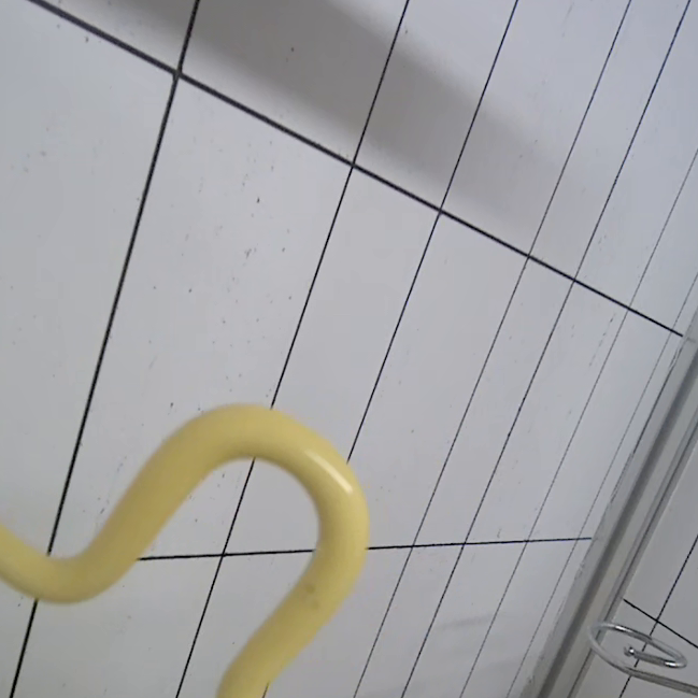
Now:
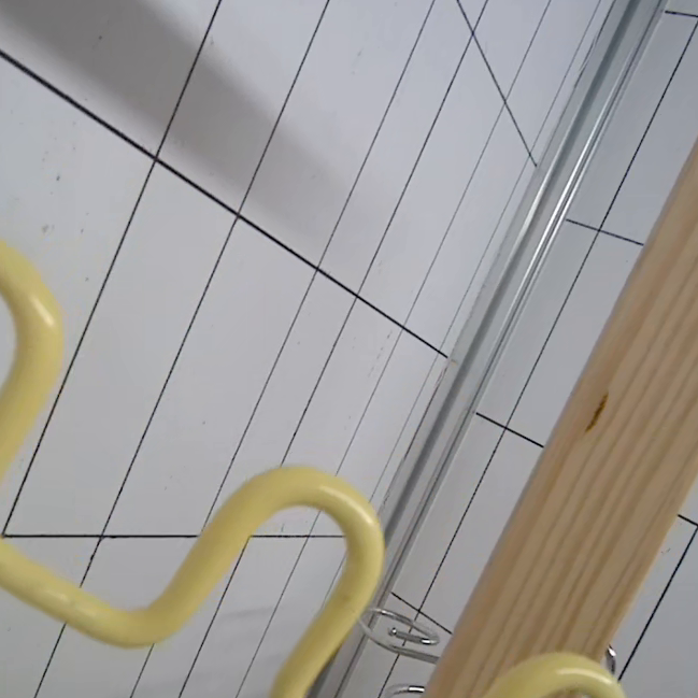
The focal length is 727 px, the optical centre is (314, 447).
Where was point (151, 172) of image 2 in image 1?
[349, 179]
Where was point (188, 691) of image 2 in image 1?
out of view
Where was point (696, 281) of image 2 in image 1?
out of view
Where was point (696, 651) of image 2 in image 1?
out of view
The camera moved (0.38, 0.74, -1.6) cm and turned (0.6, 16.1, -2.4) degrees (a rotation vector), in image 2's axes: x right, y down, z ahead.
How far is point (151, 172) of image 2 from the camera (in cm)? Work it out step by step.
Same point in image 1: (349, 179)
Lens distortion: small, but non-square pixels can throw off triangulation
Depth by eye ≈ 28.4 cm
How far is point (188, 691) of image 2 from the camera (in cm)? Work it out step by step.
Same point in image 1: out of view, so can't triangulate
Depth by eye ≈ 48.5 cm
